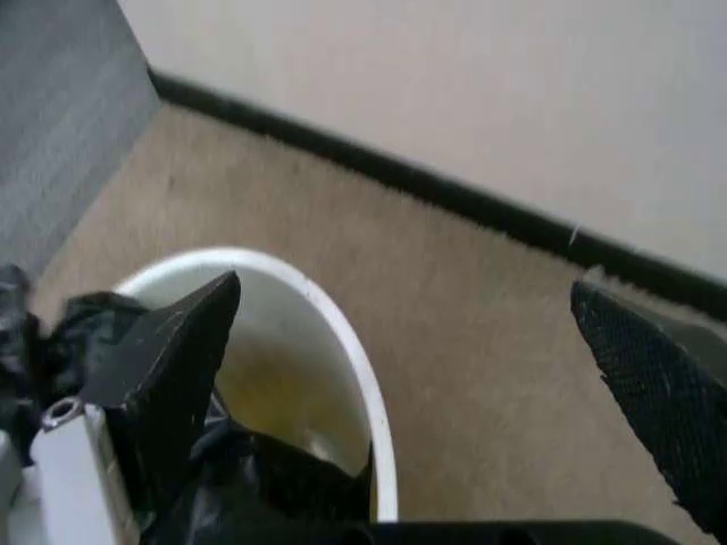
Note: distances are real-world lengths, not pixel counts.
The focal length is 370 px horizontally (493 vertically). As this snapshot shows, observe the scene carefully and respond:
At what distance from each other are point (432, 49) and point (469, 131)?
96mm

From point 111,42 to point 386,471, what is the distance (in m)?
1.00

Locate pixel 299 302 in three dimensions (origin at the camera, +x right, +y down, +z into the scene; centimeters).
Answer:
(-4.1, 1.5, 25.9)

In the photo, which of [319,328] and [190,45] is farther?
[190,45]

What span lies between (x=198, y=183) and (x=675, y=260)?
2.383ft

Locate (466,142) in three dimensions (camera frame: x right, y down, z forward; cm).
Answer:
(14.4, -13.1, 48.9)

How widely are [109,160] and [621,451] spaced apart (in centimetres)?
89.8

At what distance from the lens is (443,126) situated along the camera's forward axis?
490mm

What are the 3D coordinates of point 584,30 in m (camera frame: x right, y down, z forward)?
(0.211, -0.170, 0.339)

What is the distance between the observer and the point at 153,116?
2.420ft

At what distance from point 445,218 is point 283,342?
34.9 cm

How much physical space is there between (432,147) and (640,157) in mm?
242

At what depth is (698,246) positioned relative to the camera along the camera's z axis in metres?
0.43

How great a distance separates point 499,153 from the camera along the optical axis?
0.47 meters

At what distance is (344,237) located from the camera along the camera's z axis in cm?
58.9

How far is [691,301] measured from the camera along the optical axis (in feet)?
1.55

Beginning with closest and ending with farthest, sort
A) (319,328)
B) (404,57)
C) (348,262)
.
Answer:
(319,328) < (404,57) < (348,262)

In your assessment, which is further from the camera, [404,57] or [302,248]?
[302,248]

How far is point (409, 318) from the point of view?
52.8 centimetres

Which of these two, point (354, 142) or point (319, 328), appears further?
point (354, 142)

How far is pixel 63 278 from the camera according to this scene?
1.991 feet

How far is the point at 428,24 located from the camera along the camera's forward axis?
0.40 m

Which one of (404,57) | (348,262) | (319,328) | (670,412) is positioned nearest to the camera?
(670,412)
